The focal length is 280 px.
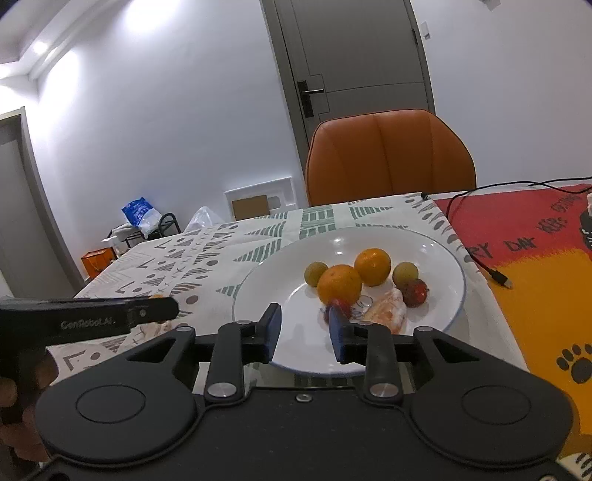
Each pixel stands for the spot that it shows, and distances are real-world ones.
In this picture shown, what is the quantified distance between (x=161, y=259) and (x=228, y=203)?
4.442 feet

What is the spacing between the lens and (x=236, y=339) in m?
0.082

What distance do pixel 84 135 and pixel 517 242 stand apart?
8.827 ft

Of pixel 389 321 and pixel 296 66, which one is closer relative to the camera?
pixel 389 321

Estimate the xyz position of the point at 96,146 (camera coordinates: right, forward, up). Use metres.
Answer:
(-1.704, 1.687, 0.801)

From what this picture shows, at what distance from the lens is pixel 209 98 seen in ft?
4.985

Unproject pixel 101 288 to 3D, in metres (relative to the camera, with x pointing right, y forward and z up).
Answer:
(-0.390, 0.424, -0.086)

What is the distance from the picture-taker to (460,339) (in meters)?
0.188

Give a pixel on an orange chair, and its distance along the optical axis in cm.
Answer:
[389, 155], 73.3 cm

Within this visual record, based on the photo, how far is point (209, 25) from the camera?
4.207 feet

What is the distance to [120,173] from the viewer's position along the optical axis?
178.5 centimetres

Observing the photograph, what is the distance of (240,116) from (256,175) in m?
0.397

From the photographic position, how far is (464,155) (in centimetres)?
63.5

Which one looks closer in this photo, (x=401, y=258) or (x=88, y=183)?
(x=401, y=258)

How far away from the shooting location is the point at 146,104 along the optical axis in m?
1.539

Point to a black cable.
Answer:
(477, 259)

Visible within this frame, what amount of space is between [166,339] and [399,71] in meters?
1.767

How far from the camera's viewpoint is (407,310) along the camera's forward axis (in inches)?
9.04

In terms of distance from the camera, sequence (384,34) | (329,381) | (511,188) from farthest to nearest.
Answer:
(384,34), (511,188), (329,381)
